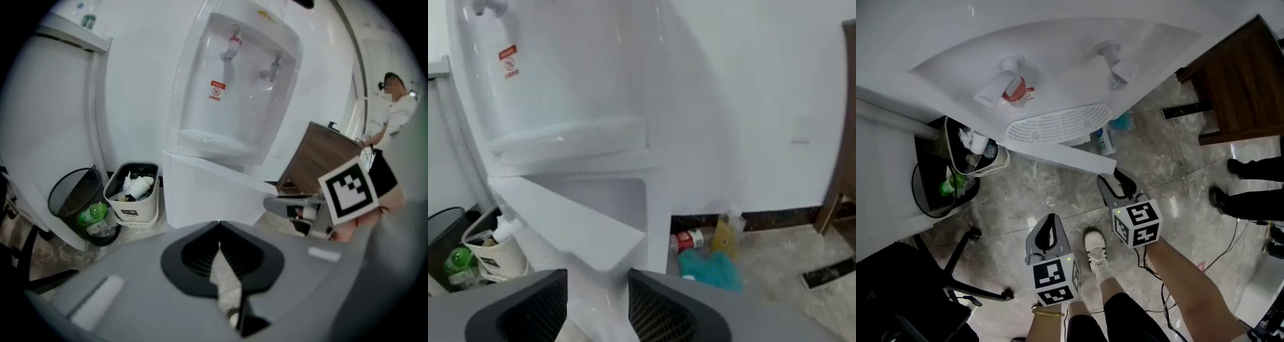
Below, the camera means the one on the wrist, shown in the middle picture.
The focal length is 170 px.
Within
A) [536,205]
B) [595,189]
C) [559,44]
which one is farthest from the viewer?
[595,189]

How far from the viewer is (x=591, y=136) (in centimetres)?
17.9

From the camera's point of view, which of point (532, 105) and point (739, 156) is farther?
point (739, 156)

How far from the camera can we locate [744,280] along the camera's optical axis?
42.9 centimetres

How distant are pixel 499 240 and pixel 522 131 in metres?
0.340

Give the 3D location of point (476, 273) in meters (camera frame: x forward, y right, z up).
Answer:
(0.326, -0.505, -0.331)

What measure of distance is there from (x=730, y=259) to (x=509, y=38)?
2.248 feet

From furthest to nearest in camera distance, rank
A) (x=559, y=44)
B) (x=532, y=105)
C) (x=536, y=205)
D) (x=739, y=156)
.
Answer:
(x=739, y=156) → (x=532, y=105) → (x=559, y=44) → (x=536, y=205)

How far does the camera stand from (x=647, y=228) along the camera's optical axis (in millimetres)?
275

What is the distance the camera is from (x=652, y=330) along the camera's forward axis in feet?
0.242

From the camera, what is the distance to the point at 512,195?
152mm

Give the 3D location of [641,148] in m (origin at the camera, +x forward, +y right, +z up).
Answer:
(0.183, 0.000, 0.023)

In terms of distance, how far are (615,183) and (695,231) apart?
401mm

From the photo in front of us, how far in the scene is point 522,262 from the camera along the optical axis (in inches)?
13.04

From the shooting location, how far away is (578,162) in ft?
0.630

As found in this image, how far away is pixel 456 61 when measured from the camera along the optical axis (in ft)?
0.440

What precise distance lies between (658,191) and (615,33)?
0.656ft

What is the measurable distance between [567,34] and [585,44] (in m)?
0.026

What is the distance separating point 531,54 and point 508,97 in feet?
0.228

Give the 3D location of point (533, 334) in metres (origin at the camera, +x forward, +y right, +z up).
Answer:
(0.051, -0.047, -0.079)

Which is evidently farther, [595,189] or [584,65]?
[595,189]

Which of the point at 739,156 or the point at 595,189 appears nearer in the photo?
the point at 595,189

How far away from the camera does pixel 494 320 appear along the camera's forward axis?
32 millimetres
